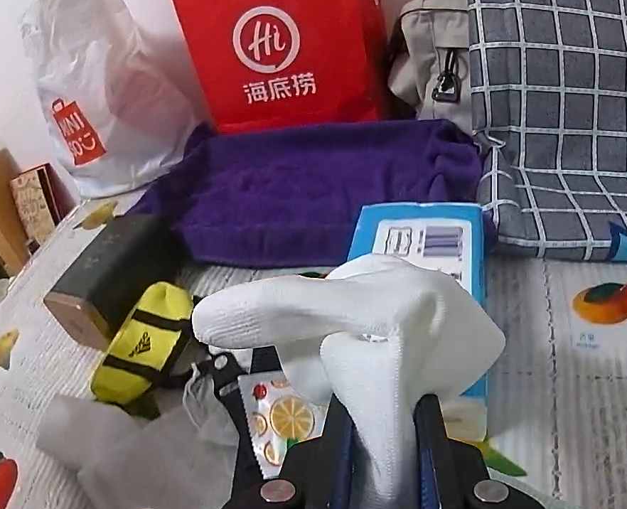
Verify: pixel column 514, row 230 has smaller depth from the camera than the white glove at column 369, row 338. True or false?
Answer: false
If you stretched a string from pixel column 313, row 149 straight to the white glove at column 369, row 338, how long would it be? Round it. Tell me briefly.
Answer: About 18 in apart.
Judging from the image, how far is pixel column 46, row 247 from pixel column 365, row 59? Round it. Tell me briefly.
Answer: It comes to 20 in.
